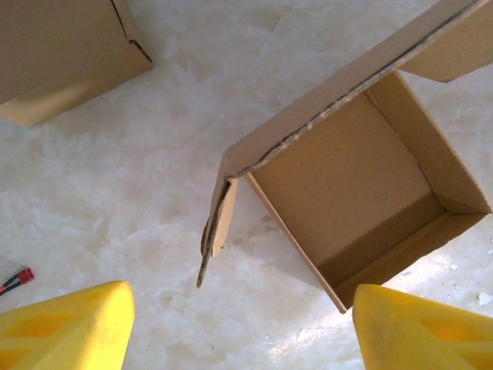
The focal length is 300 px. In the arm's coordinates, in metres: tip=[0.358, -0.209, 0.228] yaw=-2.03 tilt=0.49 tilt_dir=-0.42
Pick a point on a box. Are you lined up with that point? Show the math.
Box: at (69, 50)
Where the gripper would land: (247, 229)
Error right in the picture ≈ -0.158 m
Error up in the picture ≈ 0.161 m
Picture right, in the arm's axes = (cos(yaw), sin(yaw)) = (cos(-2.03), sin(-2.03)) = (-0.443, -0.896)
Picture up, in the arm's axes = (-sin(yaw), cos(yaw)) = (0.896, -0.443)
Move = error right × picture right + error up × picture up = -0.158 × (-0.443, -0.896) + 0.161 × (0.896, -0.443) = (0.214, 0.070) m
Goal = tip + move = (0.358, -0.209) + (0.214, 0.070) = (0.572, -0.139) m
Length of the move = √(0.214² + 0.070²) = 0.225 m
Lined up (within 0.02 m)? 0.225 ≥ 0.02, so no
